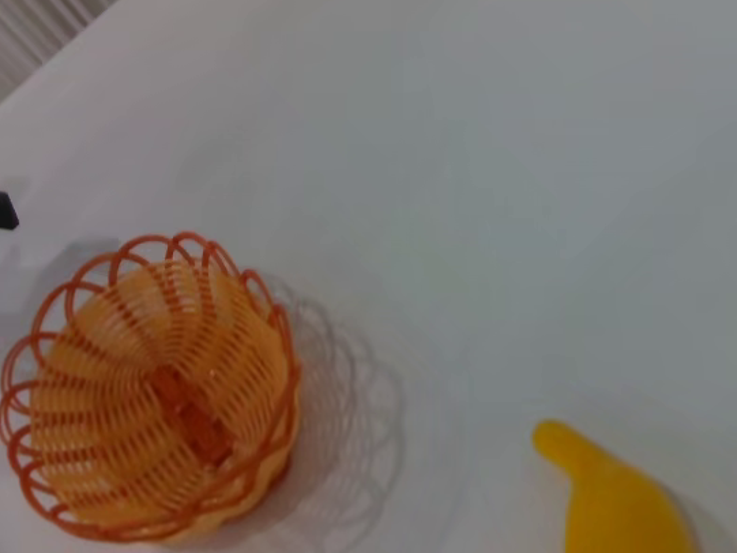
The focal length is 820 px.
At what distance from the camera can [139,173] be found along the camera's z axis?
562 millimetres

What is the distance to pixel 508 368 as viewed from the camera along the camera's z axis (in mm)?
315

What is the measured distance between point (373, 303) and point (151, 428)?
0.375 feet

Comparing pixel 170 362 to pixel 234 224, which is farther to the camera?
pixel 234 224

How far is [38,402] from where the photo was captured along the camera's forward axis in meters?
0.388

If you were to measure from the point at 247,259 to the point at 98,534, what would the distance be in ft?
0.583

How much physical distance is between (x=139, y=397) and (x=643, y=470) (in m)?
0.237

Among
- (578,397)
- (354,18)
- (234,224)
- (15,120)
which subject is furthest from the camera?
(15,120)

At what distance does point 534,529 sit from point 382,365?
0.337 ft

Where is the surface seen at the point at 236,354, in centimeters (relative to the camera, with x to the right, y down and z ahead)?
(-6.0, 3.6, 37.8)

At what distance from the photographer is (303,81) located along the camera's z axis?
541 mm

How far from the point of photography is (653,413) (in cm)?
27.5

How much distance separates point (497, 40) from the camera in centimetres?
46.7

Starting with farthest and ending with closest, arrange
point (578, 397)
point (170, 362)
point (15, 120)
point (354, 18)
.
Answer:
point (15, 120)
point (354, 18)
point (170, 362)
point (578, 397)

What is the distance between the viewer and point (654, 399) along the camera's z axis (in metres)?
0.278

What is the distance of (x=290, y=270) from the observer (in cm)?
41.9

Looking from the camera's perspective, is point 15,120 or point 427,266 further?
point 15,120

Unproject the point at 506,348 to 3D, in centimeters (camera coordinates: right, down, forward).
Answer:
(5.4, 2.8, 32.2)

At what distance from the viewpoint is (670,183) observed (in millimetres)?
337

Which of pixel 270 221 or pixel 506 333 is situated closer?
pixel 506 333

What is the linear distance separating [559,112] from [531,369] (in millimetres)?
150

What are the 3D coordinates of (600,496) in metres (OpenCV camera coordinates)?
(0.067, 0.064, 0.239)

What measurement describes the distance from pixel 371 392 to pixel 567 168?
0.446 feet
